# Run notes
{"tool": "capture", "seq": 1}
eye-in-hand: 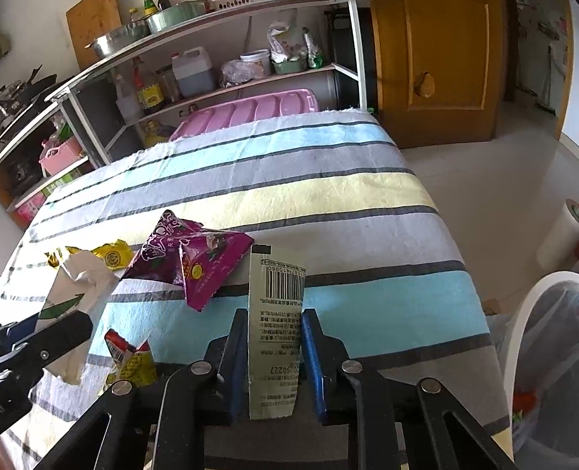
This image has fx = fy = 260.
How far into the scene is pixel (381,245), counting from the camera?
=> 160 mm
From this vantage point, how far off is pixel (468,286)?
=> 131 mm
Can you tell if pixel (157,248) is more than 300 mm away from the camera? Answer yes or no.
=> no
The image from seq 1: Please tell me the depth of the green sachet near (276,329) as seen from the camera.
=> 113 mm
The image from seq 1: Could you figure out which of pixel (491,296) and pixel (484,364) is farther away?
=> pixel (491,296)
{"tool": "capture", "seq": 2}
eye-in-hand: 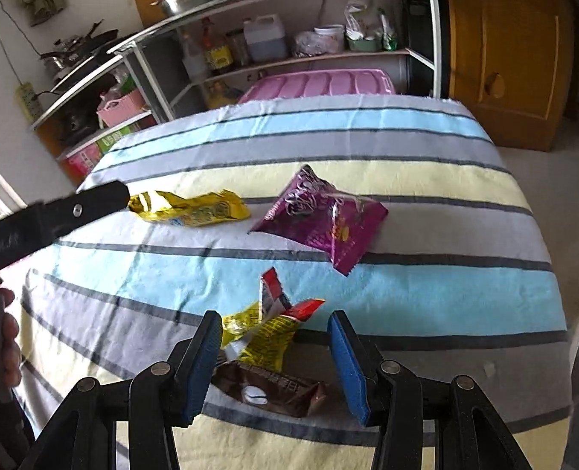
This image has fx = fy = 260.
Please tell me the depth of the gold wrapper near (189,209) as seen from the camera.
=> 187 mm
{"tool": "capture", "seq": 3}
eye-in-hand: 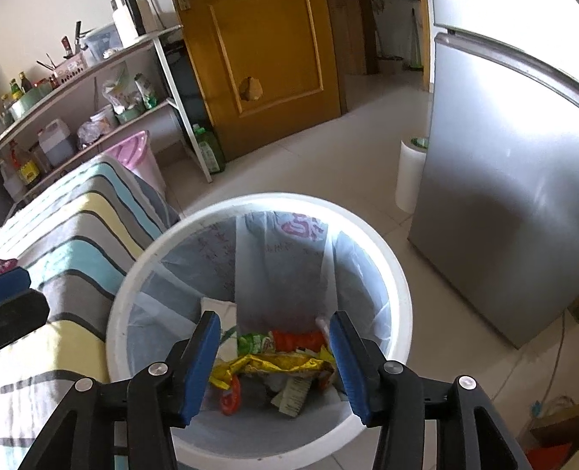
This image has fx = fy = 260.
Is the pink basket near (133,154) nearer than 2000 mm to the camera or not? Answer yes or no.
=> yes
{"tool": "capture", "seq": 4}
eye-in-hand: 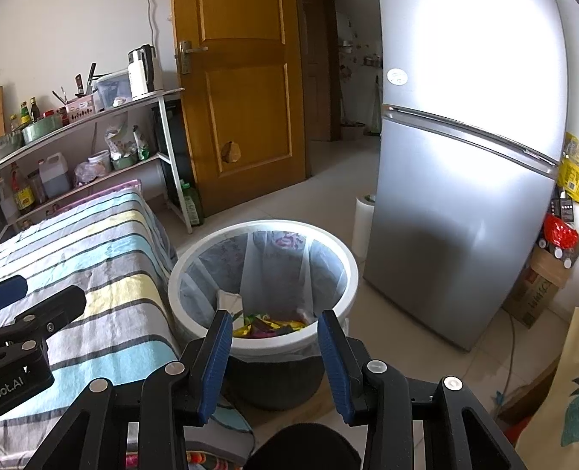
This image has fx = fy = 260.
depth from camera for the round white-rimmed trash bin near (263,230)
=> 422 mm
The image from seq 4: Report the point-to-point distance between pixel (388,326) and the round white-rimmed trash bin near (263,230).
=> 578 mm
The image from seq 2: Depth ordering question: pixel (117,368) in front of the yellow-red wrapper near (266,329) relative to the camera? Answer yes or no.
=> no
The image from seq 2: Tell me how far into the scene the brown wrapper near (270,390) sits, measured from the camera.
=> 102 mm
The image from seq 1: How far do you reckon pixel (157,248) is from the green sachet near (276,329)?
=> 83 mm
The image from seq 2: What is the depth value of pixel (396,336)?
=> 121 mm
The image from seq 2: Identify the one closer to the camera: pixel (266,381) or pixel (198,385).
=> pixel (198,385)
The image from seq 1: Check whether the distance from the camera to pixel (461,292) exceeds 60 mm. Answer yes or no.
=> yes
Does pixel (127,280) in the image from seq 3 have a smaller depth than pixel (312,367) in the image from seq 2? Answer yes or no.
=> no
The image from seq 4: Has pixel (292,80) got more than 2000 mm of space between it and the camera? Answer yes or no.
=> no
